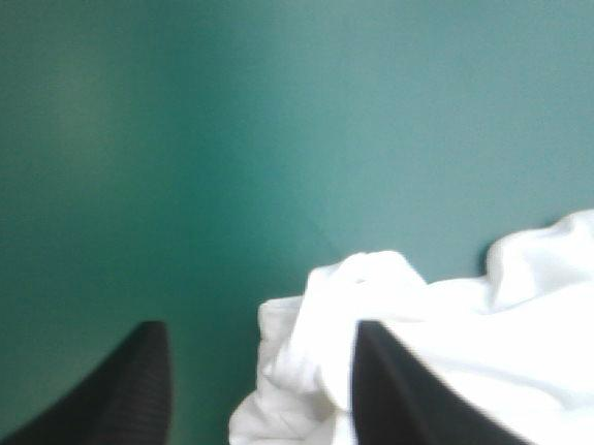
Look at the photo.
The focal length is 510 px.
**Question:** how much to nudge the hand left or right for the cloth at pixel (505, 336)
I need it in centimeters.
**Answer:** 9.9 centimeters right

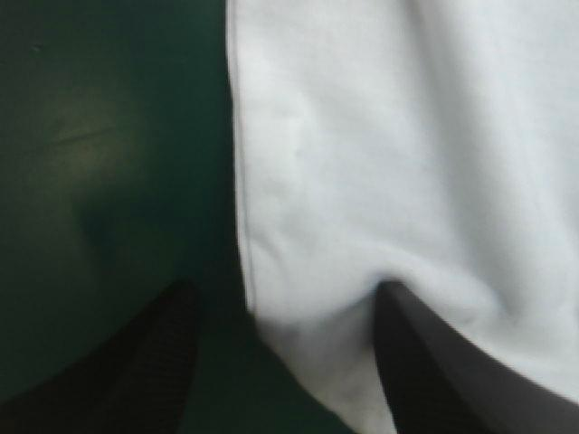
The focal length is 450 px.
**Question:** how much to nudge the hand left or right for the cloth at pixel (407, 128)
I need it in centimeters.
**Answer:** 2.8 centimeters right

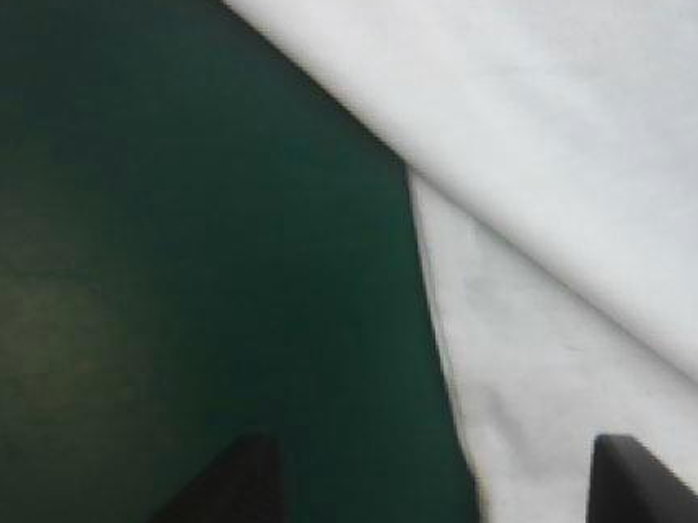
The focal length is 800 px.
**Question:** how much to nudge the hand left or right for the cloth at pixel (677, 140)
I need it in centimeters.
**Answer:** 5.9 centimeters right

